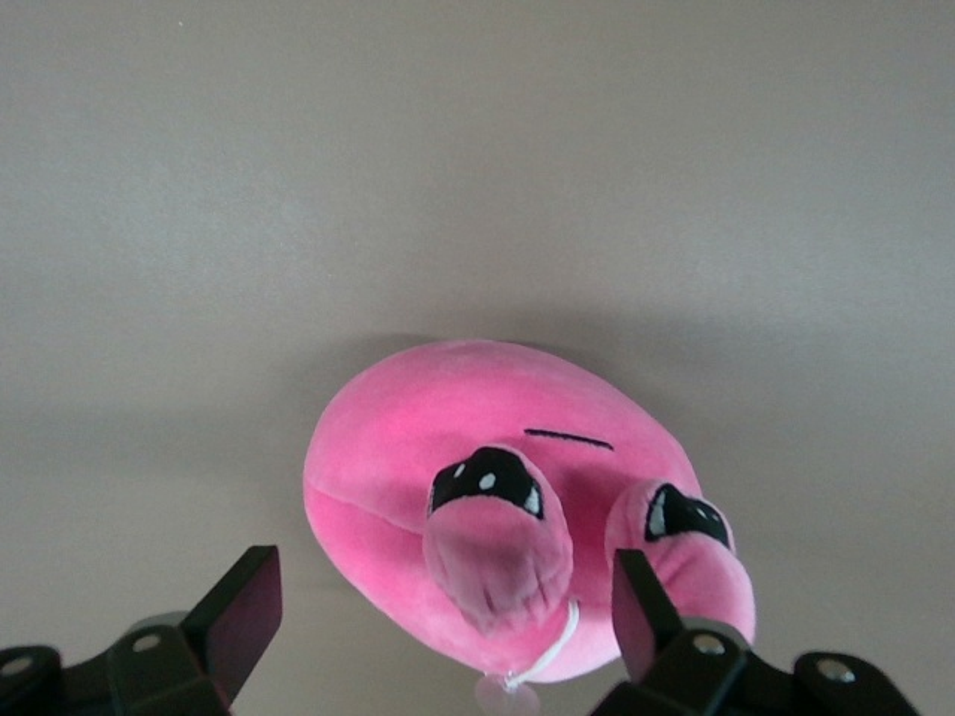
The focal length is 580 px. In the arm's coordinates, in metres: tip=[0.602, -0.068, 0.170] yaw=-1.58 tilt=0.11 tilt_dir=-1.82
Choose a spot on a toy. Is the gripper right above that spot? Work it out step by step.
Toy: pixel (491, 448)
Spot straight below the gripper: (444, 572)
Offset right in the picture ≈ 0.017 m
Offset up in the picture ≈ 0.030 m
Picture right, in the arm's axes = (cos(yaw), sin(yaw)) = (cos(-1.58), sin(-1.58)) = (-0.009, -1.000)
Picture up, in the arm's axes = (-sin(yaw), cos(yaw)) = (1.000, -0.009)
Move = offset right * picture right + offset up * picture up = 0.017 * (-0.009, -1.000) + 0.030 * (1.000, -0.009) = (0.030, -0.017) m
Target = tip + move = (0.602, -0.068) + (0.030, -0.017) = (0.632, -0.085) m
Distance to move = sqrt(0.030^2 + (-0.017)^2) = 0.034 m
Lined up (within 0.02 m)? 0.034 >= 0.02, so no
